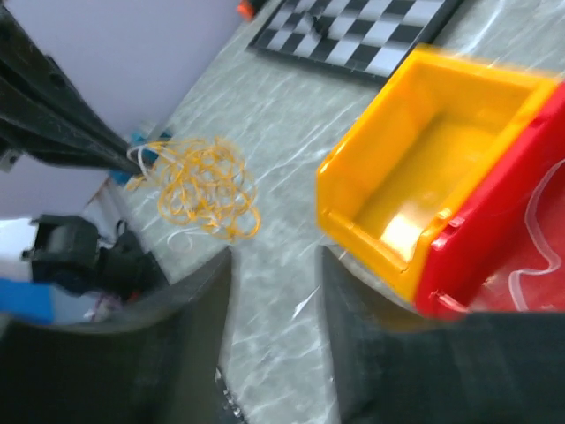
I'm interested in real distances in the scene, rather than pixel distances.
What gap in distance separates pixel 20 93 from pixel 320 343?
29.6 cm

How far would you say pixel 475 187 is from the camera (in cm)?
22.8

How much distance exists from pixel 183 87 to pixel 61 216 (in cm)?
39.1

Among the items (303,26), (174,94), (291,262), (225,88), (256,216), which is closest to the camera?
(291,262)

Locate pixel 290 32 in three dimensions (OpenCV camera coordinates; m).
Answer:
(0.003, -0.275, 0.533)

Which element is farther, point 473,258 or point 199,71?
point 199,71

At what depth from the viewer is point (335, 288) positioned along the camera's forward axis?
0.315ft

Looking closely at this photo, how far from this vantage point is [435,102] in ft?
1.09

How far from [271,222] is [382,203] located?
0.459ft

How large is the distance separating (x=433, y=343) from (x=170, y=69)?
758 millimetres

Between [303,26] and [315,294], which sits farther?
[303,26]

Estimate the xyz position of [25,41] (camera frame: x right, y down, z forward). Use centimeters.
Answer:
(-14.9, -9.5, 19.4)

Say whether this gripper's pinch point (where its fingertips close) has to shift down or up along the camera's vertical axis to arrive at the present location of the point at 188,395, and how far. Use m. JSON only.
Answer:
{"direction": "down", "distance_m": 0.022}

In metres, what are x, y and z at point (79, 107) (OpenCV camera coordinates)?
(-0.133, -0.065, 0.218)

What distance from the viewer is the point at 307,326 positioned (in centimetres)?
34.1

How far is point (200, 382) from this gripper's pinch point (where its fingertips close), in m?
0.07

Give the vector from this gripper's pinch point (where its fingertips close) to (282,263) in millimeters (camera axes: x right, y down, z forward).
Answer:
(-2, 41, 240)

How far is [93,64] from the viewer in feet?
2.00

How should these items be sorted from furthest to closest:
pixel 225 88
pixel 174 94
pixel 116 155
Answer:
pixel 174 94, pixel 225 88, pixel 116 155

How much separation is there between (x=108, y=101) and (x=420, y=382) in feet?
2.43

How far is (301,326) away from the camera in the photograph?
1.131ft

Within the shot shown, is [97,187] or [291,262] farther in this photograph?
[97,187]

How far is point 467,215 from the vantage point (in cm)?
22.3

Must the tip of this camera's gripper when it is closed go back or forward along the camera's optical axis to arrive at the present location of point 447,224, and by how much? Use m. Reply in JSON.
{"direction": "forward", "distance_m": 0.078}

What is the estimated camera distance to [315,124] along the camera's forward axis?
0.45 meters

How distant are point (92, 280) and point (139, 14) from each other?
471mm

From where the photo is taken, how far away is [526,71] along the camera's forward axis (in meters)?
0.32
